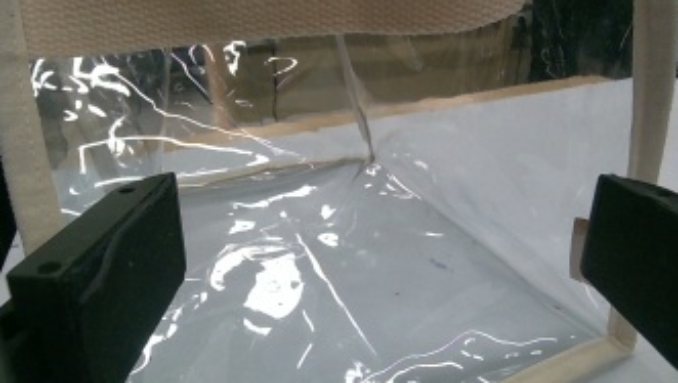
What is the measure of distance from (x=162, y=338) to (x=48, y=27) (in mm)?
141

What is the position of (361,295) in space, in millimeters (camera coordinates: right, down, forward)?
(12, 54, 229)

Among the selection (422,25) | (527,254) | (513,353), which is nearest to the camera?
(422,25)

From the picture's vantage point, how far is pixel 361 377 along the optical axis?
0.18 metres

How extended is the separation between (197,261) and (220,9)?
17.4cm

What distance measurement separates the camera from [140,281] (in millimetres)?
79

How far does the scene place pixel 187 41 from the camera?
4.79 inches

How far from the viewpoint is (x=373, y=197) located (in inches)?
12.84

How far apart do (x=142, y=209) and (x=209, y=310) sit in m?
0.15

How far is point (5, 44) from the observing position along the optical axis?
11.6cm

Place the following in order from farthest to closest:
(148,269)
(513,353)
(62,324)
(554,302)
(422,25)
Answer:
(554,302)
(513,353)
(422,25)
(148,269)
(62,324)

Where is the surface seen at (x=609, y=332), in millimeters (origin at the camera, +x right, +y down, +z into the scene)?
(120, 63, 197)

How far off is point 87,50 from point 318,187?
0.750 feet

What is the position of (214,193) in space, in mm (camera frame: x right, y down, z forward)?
(-94, 2, 334)

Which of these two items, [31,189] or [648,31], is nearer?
[31,189]

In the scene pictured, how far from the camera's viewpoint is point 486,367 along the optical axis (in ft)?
0.61

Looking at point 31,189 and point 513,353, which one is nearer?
point 31,189

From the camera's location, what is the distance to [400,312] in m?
0.22

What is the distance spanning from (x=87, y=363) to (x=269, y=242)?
0.21 meters

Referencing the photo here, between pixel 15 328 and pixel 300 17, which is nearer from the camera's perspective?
pixel 15 328

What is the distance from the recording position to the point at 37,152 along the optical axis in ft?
0.36

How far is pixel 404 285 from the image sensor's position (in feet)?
0.77

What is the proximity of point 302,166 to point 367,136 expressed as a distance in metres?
0.10
